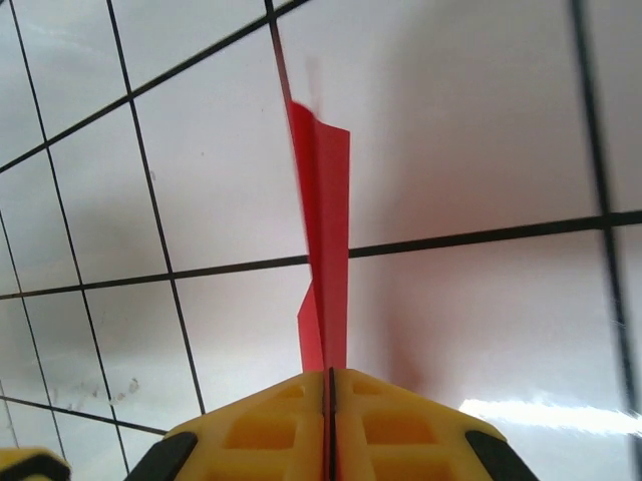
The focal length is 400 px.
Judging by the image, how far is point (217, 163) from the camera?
18.8 centimetres

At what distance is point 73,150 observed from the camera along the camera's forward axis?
251 mm

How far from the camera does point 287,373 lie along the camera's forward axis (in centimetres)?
18.8

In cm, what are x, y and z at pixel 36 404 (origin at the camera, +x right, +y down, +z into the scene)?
(-25.7, 14.4, 35.4)

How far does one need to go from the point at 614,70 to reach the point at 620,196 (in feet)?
0.113

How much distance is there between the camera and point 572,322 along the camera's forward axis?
123 millimetres

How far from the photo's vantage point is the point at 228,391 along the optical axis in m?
0.213

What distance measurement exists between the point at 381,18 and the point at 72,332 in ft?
0.974

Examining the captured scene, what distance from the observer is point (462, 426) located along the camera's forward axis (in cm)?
6.3

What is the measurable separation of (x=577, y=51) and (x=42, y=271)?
0.352m

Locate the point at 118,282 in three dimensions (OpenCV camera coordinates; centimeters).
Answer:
(-12.8, 2.4, 25.0)

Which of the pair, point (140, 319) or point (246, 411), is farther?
point (140, 319)

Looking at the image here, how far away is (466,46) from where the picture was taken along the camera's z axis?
125 mm

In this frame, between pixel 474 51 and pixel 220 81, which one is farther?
pixel 220 81

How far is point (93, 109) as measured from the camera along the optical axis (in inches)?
9.13

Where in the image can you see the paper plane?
[327,230]

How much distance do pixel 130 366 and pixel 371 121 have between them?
0.730 feet

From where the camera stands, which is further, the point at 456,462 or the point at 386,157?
the point at 386,157
